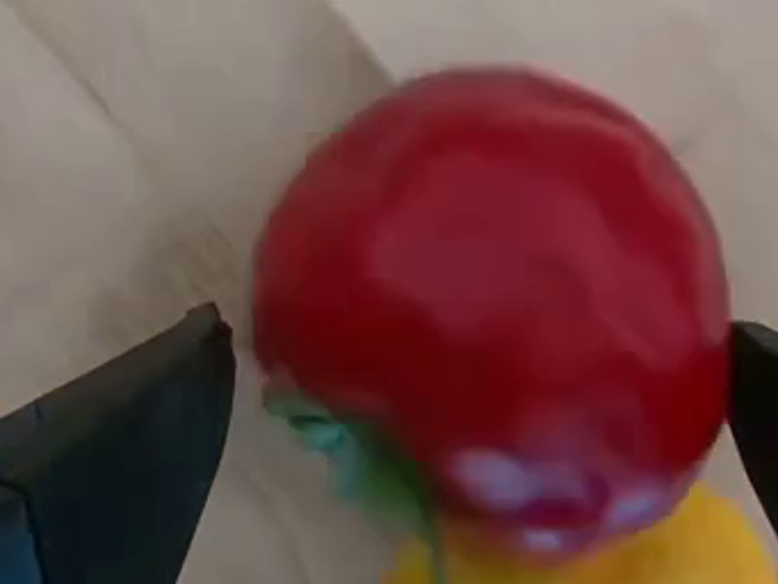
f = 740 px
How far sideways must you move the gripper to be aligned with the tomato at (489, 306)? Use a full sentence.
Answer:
The left-right offset of the tomato at (489, 306) with respect to the end effector is 0.002 meters left.
